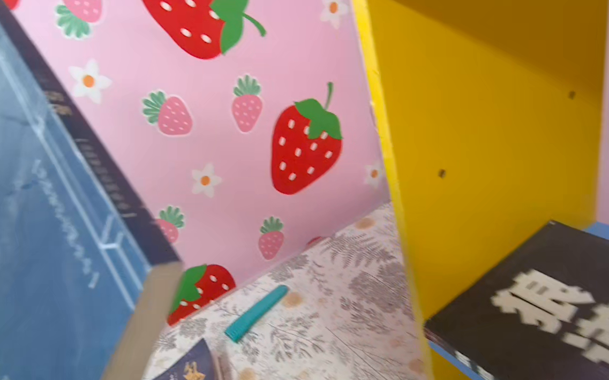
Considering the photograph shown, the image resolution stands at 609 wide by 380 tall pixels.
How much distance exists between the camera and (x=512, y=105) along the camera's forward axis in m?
0.306

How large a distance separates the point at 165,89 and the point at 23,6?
235 mm

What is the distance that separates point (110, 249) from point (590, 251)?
36.9 cm

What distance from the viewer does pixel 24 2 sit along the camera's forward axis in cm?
50.3

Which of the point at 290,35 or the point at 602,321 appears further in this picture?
the point at 290,35

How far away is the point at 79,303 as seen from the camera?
81 millimetres

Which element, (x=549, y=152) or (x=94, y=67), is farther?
(x=94, y=67)

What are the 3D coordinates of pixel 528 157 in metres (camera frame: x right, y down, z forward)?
(0.169, -0.021, 0.329)

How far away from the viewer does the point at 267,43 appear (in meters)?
0.702

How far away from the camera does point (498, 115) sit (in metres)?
0.302

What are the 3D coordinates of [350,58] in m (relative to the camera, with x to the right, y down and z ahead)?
(0.080, -0.243, 0.794)

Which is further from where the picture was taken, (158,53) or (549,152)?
(158,53)

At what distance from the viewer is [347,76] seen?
799mm

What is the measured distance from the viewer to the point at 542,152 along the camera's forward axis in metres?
0.335

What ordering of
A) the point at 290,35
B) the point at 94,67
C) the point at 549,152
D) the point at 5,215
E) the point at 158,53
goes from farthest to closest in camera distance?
the point at 290,35 → the point at 158,53 → the point at 94,67 → the point at 549,152 → the point at 5,215

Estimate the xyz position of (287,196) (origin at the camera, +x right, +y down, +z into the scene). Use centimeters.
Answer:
(-4.3, 1.5, 78.9)

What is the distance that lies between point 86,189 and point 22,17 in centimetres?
61.7

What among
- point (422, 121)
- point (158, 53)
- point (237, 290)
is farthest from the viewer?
point (237, 290)

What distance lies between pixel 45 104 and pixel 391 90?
0.200 meters

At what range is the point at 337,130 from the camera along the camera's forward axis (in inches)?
32.05

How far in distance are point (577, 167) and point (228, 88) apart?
51.6cm

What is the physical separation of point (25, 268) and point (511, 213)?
0.346 metres

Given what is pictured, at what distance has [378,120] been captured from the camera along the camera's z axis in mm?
258
